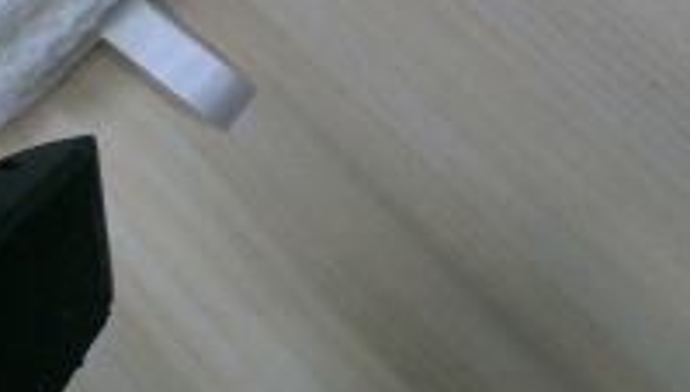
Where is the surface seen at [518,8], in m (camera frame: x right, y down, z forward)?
(0.033, -0.036, 0.140)

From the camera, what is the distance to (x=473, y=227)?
0.461 ft

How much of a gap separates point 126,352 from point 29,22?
70 millimetres

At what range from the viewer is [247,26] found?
0.148 m

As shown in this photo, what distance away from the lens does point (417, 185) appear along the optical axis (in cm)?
14.2

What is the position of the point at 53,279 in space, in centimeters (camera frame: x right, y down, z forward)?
(-3.0, 0.9, 8.2)

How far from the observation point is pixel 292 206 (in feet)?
0.477

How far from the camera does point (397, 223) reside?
0.142 meters

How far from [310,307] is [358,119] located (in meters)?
0.036

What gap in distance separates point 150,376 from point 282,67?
0.210 ft

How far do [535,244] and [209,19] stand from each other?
77mm

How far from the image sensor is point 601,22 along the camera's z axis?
0.452ft

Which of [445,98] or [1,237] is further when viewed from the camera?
[445,98]

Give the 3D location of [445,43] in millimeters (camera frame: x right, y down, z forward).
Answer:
(19, -29, 142)

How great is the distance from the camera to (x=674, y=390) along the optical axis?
0.443 feet

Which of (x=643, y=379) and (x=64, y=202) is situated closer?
(x=64, y=202)

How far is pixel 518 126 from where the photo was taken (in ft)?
0.458

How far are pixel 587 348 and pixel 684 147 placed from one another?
0.134 feet

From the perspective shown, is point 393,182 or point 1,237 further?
point 393,182

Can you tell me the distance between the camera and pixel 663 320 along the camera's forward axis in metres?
0.136

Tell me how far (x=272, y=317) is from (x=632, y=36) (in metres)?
0.086
